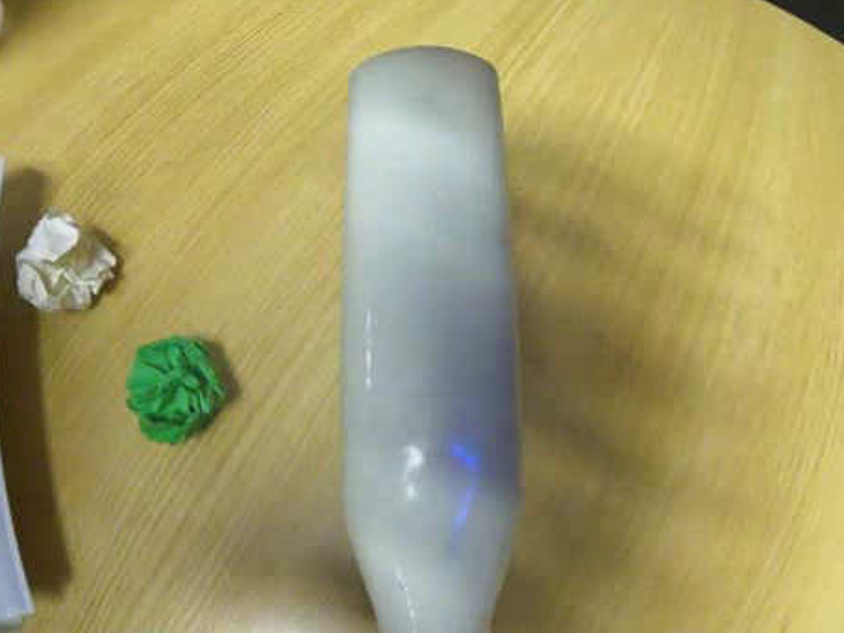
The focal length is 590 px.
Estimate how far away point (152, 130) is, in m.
0.211
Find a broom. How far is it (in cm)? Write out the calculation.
Position in the image: (426, 328)
Endpoints: (347, 520), (515, 520)
Size in the image = 515 - 347 = 168 px
Physical size ≈ 3.0 cm
Depth = focal length * physical size / size in the image = 590 * 3.0 / 168 = 10.5 cm
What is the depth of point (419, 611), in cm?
10.0
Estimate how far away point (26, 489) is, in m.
0.182
